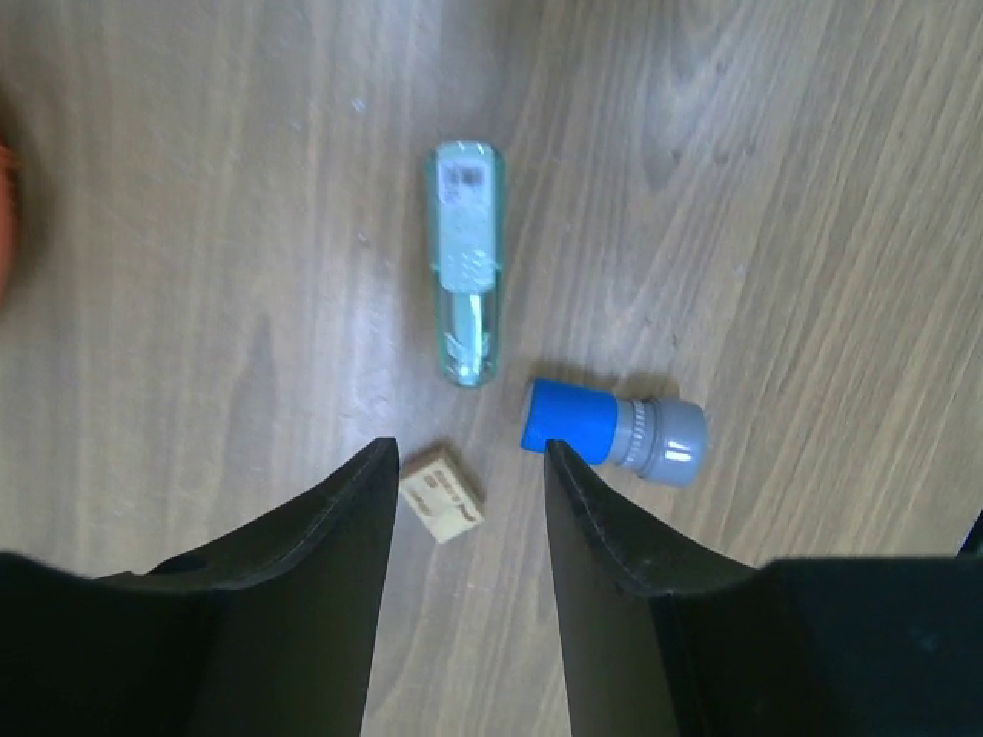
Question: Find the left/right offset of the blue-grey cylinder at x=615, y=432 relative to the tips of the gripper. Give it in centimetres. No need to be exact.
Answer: right 5cm

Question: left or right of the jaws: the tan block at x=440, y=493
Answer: left

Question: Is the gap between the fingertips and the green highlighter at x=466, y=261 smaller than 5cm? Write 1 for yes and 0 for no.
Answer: 0

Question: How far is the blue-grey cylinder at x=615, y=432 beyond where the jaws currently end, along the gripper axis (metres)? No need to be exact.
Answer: 0.04m

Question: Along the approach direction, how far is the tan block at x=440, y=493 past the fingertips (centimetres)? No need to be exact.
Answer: 3cm

